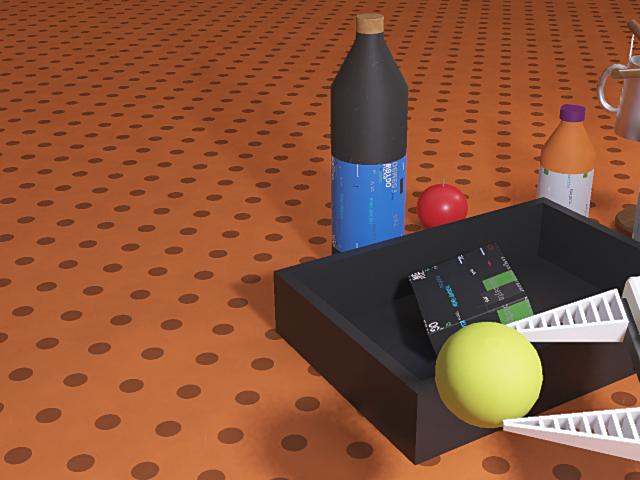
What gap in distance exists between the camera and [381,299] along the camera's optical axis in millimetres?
1029

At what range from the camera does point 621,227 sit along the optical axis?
46.88 inches

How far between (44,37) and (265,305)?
1.524 m

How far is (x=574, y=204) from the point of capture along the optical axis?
1117mm

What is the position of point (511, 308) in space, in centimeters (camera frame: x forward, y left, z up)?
(88.0, -18.7, -6.7)

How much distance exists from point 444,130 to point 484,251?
2.101 feet

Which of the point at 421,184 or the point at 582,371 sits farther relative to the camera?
the point at 421,184

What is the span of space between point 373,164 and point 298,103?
0.769m

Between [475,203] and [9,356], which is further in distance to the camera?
[475,203]

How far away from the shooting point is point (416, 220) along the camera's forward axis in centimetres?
124.6

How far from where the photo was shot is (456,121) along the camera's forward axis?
163.5cm

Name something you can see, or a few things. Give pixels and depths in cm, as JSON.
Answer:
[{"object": "bottle", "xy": [568, 163], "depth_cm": 109.5}, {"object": "mug", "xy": [627, 103], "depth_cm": 122.8}]

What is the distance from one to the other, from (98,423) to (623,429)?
19.18 inches

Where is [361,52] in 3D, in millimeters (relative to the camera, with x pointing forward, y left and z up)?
(979, -45, 204)

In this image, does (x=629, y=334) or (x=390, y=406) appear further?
(x=390, y=406)

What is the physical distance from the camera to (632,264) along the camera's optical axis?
3.289 ft

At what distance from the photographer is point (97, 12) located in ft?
8.421

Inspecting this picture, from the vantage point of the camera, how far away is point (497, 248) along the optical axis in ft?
3.215
